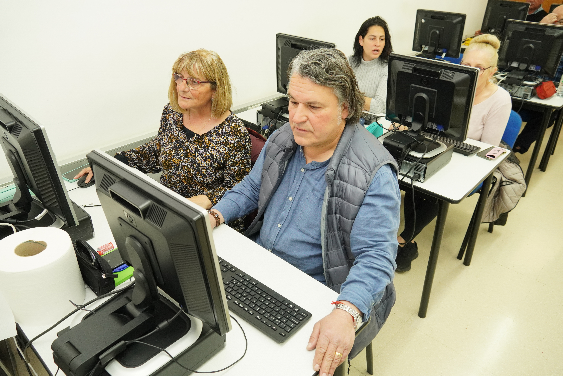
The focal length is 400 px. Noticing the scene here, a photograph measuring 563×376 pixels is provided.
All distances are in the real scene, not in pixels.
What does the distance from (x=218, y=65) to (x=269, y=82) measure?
1.56m

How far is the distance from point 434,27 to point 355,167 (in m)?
3.15

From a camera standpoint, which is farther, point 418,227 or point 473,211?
point 473,211

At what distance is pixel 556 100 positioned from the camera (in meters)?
3.00

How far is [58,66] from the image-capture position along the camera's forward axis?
6.83 feet

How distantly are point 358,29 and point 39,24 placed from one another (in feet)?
9.51

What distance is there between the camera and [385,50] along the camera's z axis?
10.0 feet

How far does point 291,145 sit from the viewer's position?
56.6 inches

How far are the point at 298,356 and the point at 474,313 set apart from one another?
1459 millimetres

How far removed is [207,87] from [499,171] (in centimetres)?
165

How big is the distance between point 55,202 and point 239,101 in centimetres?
198

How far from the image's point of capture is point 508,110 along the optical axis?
2236 mm

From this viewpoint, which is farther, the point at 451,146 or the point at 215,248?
the point at 451,146

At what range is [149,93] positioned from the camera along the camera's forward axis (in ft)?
8.29

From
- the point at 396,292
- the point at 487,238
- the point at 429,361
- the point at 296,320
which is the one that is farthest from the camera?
the point at 487,238

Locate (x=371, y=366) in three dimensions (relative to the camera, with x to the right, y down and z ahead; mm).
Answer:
(391, 776, 1754)

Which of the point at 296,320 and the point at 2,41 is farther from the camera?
the point at 2,41

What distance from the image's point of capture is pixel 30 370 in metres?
1.24

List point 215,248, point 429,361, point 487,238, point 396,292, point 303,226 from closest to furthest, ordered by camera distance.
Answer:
point 215,248 → point 303,226 → point 429,361 → point 396,292 → point 487,238

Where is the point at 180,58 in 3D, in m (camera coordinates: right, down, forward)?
(-0.44, -0.57, 1.78)

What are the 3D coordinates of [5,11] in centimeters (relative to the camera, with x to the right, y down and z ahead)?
(-126, -81, 185)

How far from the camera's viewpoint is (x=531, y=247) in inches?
100.0

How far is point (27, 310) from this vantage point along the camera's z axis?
1063mm
